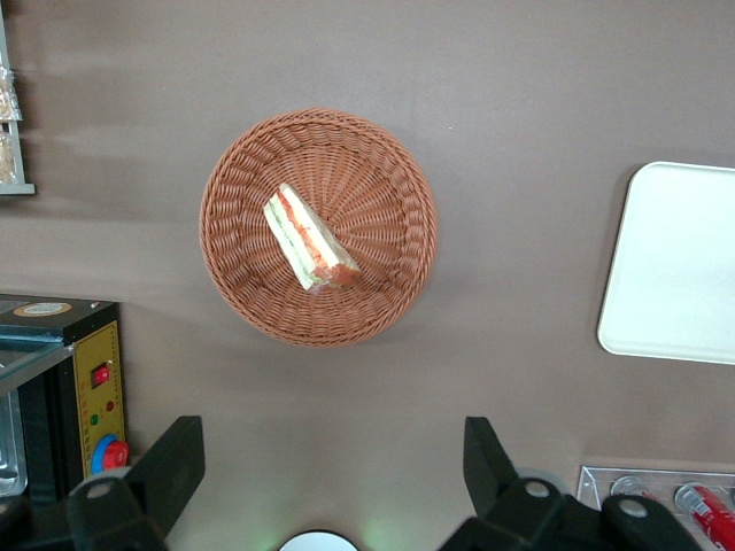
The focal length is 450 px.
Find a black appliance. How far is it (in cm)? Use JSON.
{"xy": [80, 380], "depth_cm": 54.3}
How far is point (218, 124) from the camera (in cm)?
57.2
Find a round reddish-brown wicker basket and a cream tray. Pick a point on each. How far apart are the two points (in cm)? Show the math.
Round reddish-brown wicker basket: at (379, 195), depth ≈ 57.7 cm
Cream tray: at (678, 264), depth ≈ 60.4 cm
Difference across the image ≈ 41.7 cm
Depth difference = 60.4 - 57.7 = 2.7 cm
Straight-line distance = √(difference across the image² + depth difference²) = √(41.7² + 2.7²) = 41.8 cm
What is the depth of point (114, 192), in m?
0.593
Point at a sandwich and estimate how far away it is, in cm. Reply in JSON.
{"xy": [308, 240], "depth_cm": 50.3}
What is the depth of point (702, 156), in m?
0.574
